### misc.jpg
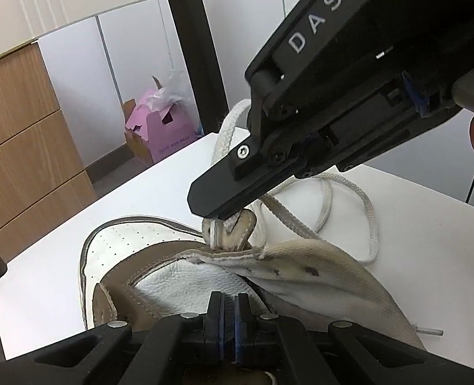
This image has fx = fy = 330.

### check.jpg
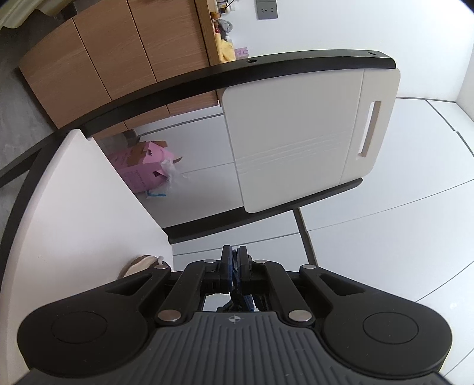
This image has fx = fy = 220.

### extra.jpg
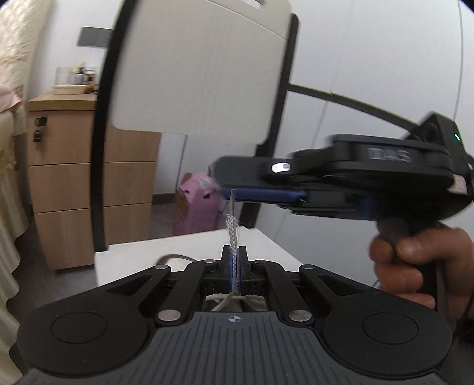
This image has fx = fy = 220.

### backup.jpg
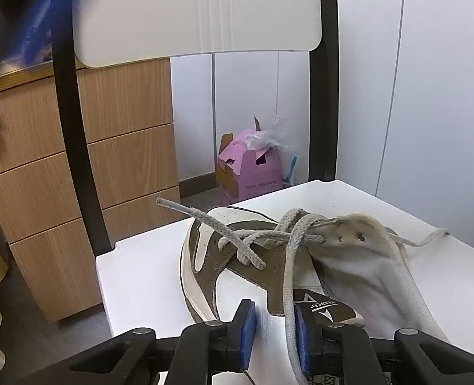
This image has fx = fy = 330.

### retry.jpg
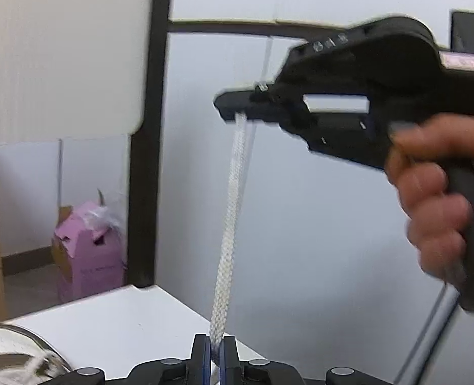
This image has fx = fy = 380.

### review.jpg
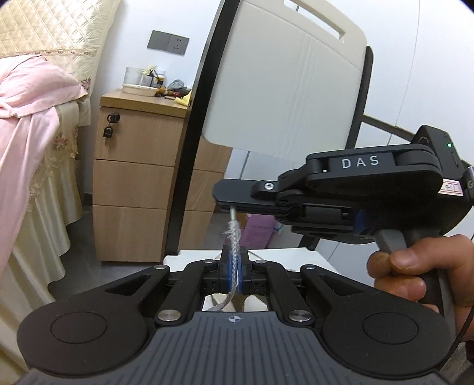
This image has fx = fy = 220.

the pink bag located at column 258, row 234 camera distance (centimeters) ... 92.0
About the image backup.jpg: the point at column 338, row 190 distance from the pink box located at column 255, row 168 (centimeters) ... 44.2
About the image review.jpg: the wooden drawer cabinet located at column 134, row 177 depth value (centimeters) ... 58.5
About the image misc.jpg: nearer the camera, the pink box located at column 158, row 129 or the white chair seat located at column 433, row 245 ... white chair seat
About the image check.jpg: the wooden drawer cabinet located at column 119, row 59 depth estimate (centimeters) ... 42.3
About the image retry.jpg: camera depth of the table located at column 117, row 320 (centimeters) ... 36.7
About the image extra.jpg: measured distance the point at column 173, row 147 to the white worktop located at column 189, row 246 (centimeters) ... 89.2
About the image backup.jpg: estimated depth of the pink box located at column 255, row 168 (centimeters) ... 86.5
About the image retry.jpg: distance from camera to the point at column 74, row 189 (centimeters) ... 104.6
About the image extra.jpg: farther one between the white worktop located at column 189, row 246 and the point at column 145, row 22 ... white worktop located at column 189, row 246
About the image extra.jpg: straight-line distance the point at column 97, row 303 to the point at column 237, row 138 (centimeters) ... 36.9
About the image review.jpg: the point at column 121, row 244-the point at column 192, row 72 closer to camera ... point at column 121, row 244
